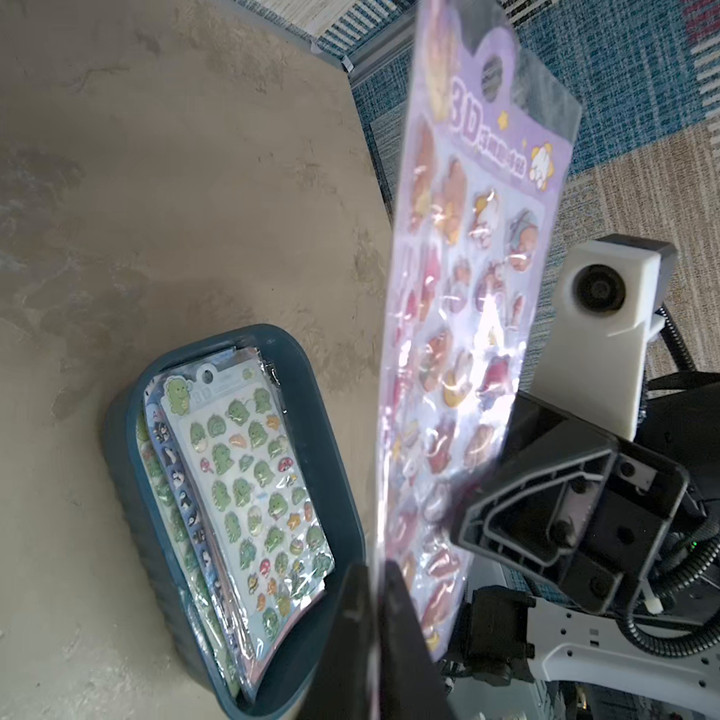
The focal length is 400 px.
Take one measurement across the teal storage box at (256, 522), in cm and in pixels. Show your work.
Real size ~ 16.8 cm
Edge pixels: (141, 561), (350, 491)
Size in pixels = sqrt((350 - 141)**2 + (561 - 491)**2) = 220 px
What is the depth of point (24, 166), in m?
0.264
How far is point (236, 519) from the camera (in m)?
0.299
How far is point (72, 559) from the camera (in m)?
0.247
